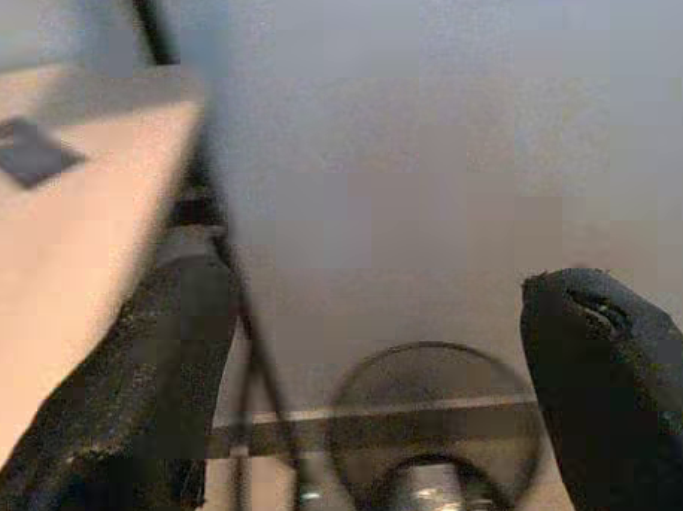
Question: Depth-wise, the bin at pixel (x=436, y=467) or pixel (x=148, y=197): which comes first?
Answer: That would be pixel (x=148, y=197).

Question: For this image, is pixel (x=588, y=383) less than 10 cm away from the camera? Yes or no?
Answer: yes

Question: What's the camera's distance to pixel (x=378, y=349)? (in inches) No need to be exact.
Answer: The depth is 33 in.

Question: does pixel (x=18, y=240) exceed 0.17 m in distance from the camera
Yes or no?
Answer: yes

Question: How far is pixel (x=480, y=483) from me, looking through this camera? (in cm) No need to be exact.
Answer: 87 cm.

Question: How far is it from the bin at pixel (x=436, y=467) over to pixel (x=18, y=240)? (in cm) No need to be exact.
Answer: Around 69 cm.

